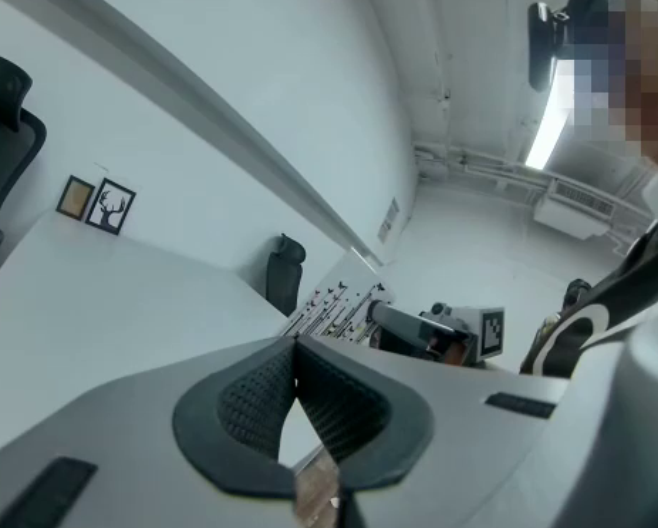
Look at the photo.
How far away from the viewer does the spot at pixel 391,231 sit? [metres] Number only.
2.91
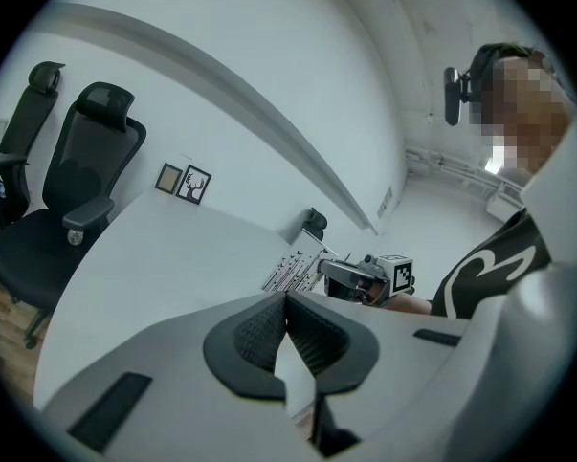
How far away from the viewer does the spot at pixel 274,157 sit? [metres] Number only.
0.95
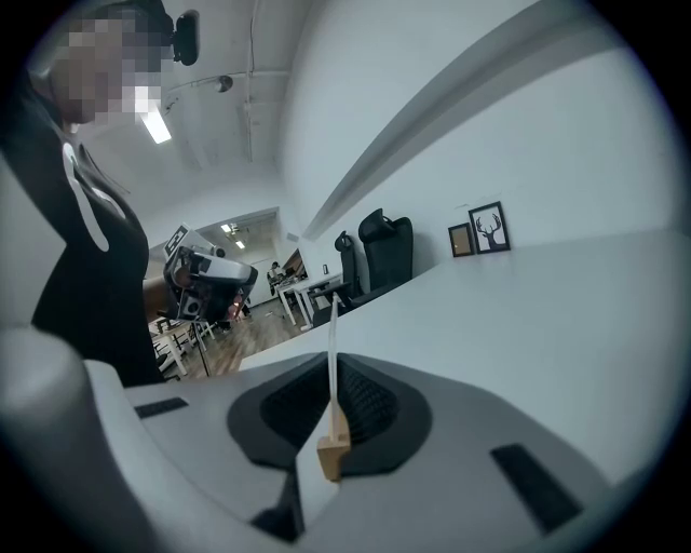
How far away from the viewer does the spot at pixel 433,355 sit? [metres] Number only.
0.21
